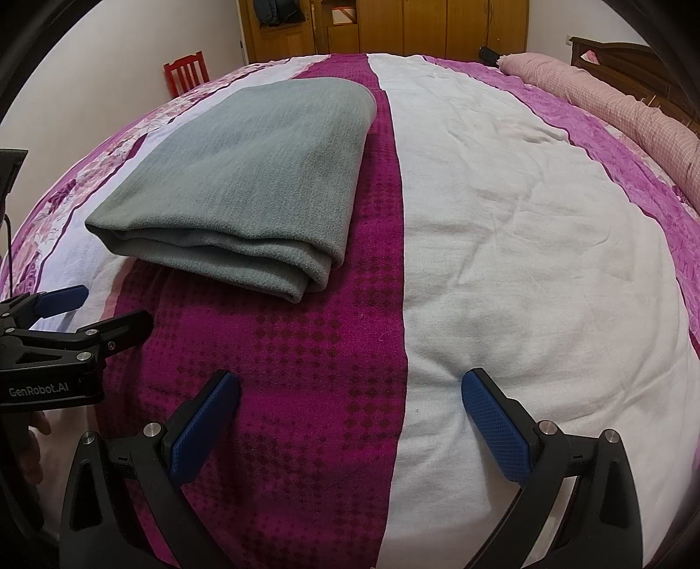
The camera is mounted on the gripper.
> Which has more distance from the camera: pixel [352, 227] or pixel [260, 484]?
pixel [352, 227]
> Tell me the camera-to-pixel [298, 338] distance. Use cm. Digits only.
9.9
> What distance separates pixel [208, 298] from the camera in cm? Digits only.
10.9
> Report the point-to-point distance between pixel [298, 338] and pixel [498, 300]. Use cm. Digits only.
8.5
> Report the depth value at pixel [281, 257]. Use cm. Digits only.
9.5
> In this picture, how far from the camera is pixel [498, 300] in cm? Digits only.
10.4
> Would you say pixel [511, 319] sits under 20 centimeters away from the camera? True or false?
True
